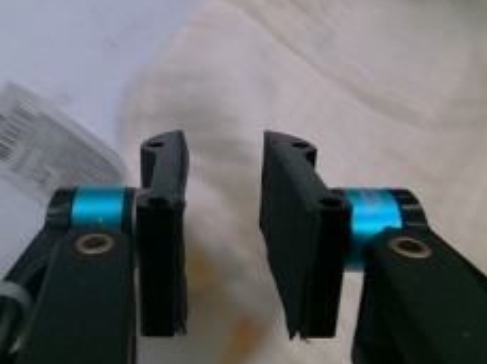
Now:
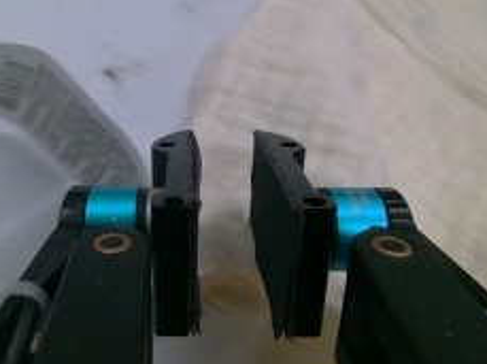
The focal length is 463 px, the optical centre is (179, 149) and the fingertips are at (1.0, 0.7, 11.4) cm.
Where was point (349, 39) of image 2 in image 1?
[258, 59]
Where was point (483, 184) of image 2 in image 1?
[378, 175]
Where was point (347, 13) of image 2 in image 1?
[254, 36]
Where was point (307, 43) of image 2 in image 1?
[219, 65]
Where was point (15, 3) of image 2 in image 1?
out of view
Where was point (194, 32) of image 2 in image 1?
[117, 64]
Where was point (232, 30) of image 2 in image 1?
[152, 60]
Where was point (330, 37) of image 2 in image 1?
[241, 59]
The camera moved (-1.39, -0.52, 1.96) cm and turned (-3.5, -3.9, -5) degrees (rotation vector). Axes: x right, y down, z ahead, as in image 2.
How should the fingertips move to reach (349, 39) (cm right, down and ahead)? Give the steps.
In image 1: (258, 59)
Lens distortion: small
With the camera's turn undone = (258, 59) rotated by (3.5, 3.9, 5) degrees = (301, 37)
Shift in x = 301 - 349 = -48 px
Pixels from centre = 301 - 179 = 122 px
Depth = (focal length × move right - pixels from centre × move ahead) / shift = (463 × (-1.39) - 122 × 1.96) / (-48) = (-643.57 - 239.12) / (-48) = -882.69 / (-48) = 18.4 cm
Right of the camera = (x - centre x) × depth / focal length = (349 - 179) × 18.4 / 463 = 6.8 cm
Down from the camera = (y - centre y) × depth / focal length = (39 - 149) × 18.4 / 463 = -4.4 cm
From the fingertips = (right, down, depth) - fingertips = (6.8, -4.4, 18.4) - (1.0, 0.7, 11.4) = (5.8, -5.1, 7.0) cm
Between the fingers? no
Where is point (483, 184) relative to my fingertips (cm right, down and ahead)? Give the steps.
In image 1: (378, 175)
Lens distortion: small
With the camera's turn undone = (378, 175) rotated by (3.5, 3.9, 5) degrees = (414, 166)
Shift in x = 414 - 483 = -69 px
Pixels from centre = 414 - 179 = 235 px
Depth = (focal length × move right - pixels from centre × move ahead) / shift = (463 × (-1.39) - 235 × 1.96) / (-69) = (-643.57 - 460.6) / (-69) = -1104.17 / (-69) = 16.0 cm
Right of the camera ≈ 10.7 cm
Down from the camera ≈ 1.2 cm
From the fingertips = (right, down, depth) - fingertips = (10.7, 1.2, 16.0) - (1.0, 0.7, 11.4) = (9.7, 0.5, 4.6) cm
Between the fingers? no
